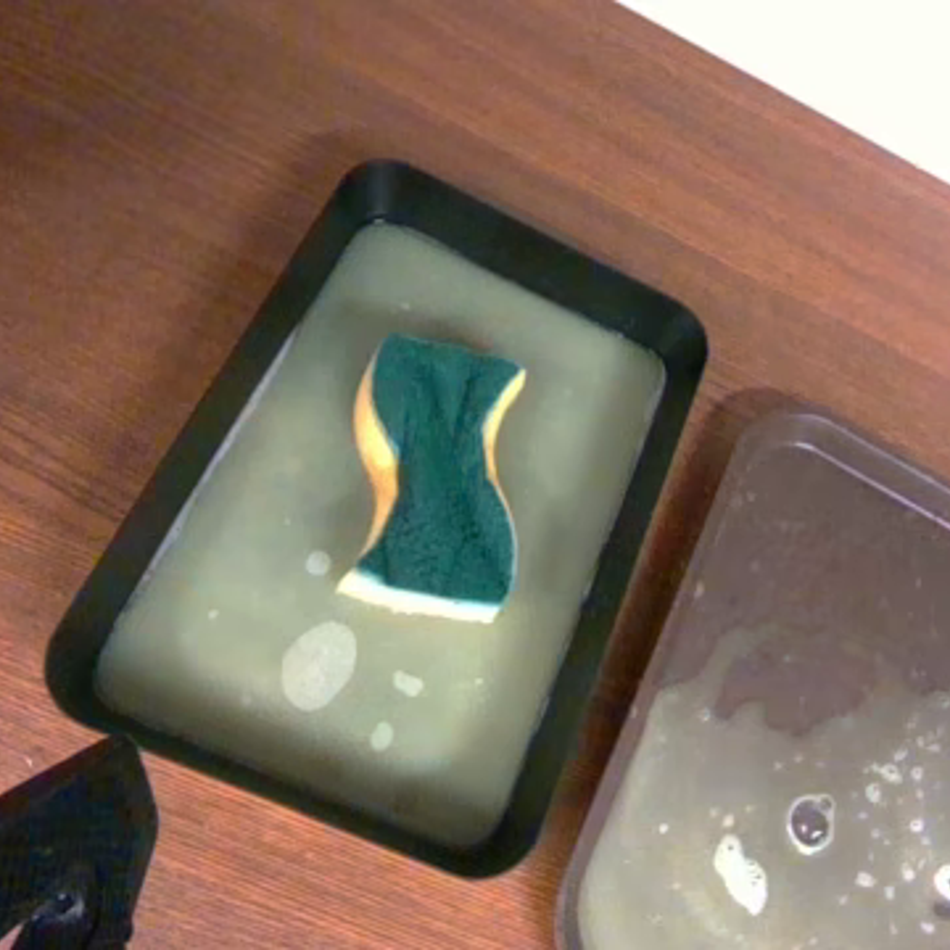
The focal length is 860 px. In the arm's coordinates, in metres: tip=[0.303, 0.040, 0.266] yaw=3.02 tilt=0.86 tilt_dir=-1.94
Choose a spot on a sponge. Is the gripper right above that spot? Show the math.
Sponge: pixel (439, 391)
Going straight down, the gripper lands at: (380, 797)
Gap right in the image ≈ 0.007 m
Gap up in the image ≈ 0.164 m
Image right, in the arm's axes = (cos(yaw), sin(yaw)) = (cos(3.02), sin(3.02)) = (-0.993, 0.121)
Image up, in the arm's axes = (-sin(yaw), cos(yaw)) = (-0.121, -0.993)
Move = gap right × image right + gap up × image up = 0.007 × (-0.993, 0.121) + 0.164 × (-0.121, -0.993) = (-0.027, -0.162) m
Goal = tip + move = (0.303, 0.040) + (-0.027, -0.162) = (0.276, -0.122) m
Distance to move = √((-0.027)² + (-0.162)²) = 0.164 m
Lined up (within 0.02 m)? 0.164 ≥ 0.02, so no
